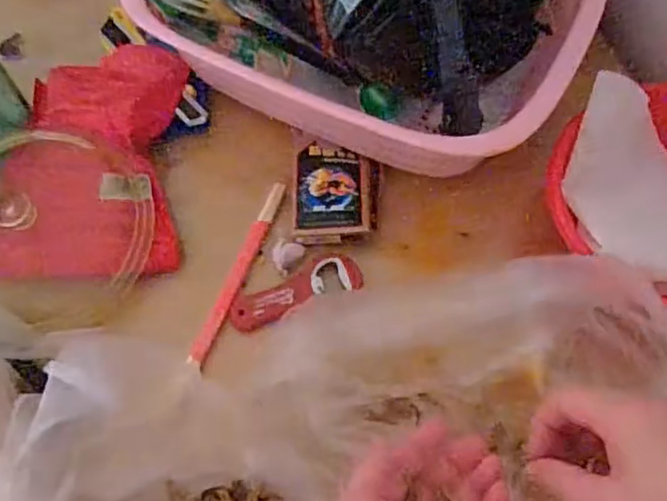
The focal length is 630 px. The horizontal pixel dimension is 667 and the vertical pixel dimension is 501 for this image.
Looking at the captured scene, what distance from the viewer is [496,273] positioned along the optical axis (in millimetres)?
435

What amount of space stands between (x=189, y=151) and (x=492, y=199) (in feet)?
0.803

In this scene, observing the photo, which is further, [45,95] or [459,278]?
[45,95]

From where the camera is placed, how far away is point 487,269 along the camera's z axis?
439 millimetres

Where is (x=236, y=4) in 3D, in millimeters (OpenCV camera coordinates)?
(-75, -190, 486)

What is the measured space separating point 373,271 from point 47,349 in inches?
9.35

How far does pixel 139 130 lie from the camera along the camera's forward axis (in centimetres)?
49.0

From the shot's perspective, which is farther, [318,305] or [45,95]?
[45,95]

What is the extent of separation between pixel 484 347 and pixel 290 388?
0.132 meters

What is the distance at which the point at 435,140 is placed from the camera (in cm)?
43.2

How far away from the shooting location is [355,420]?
41.7 centimetres

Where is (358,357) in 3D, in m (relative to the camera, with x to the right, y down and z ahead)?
(0.017, 0.074, 0.439)

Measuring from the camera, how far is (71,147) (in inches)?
18.66

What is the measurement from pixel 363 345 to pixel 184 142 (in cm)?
22.1

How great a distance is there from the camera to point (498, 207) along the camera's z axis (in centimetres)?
44.6

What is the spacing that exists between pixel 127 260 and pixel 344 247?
0.161m

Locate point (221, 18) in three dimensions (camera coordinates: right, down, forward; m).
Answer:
(-0.088, -0.182, 0.493)

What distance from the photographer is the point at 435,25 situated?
0.464 meters

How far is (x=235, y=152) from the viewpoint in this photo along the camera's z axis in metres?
0.535

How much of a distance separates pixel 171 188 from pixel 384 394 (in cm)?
23.2
